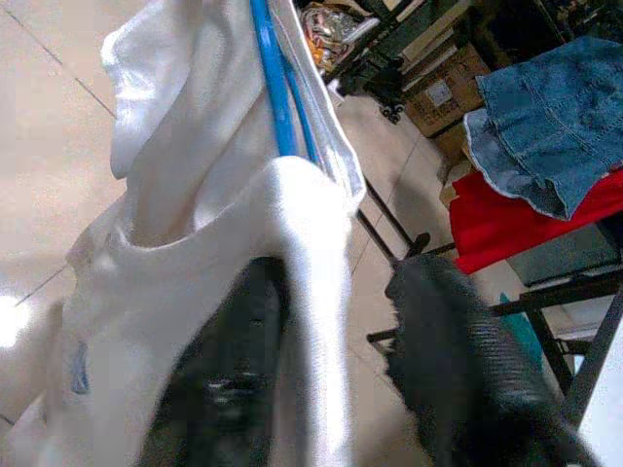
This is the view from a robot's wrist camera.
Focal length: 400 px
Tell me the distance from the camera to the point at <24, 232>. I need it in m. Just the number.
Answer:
0.726
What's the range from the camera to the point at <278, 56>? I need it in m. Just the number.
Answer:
0.142
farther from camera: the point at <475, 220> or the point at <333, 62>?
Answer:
point at <333, 62>
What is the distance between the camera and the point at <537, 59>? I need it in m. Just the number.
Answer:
0.989
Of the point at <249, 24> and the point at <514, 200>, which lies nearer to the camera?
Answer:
point at <249, 24>
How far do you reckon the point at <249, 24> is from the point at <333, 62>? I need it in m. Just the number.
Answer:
1.420
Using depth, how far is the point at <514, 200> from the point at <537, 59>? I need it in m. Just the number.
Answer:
0.360
